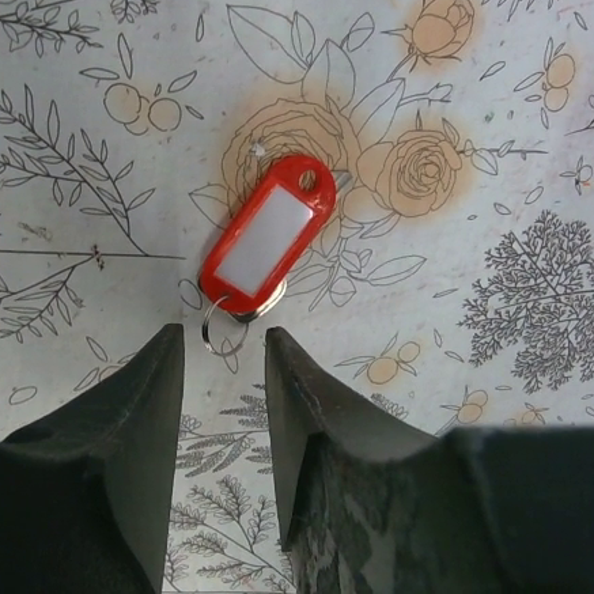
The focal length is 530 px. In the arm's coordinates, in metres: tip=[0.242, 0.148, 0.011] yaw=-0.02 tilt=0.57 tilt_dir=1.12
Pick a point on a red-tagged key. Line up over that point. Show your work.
Red-tagged key: at (290, 207)
Going straight down, the gripper lands at: (216, 327)
Gap right in the picture ≈ 0.020 m
Gap up in the picture ≈ 0.035 m
Picture right, in the arm's axes = (cos(yaw), sin(yaw)) = (cos(-0.02), sin(-0.02)) = (1.000, -0.020)
Picture up, in the arm's axes = (-sin(yaw), cos(yaw)) = (0.020, 1.000)
Move = gap right · picture right + gap up · picture up = 0.020 · (1.000, -0.020) + 0.035 · (0.020, 1.000) = (0.021, 0.035) m
Goal = tip + move = (0.242, 0.148) + (0.021, 0.035) = (0.263, 0.183) m
Length of the move = √(0.021² + 0.035²) = 0.041 m
Lined up before the move (within 0.02 m)? 0.041 ≥ 0.02, so no
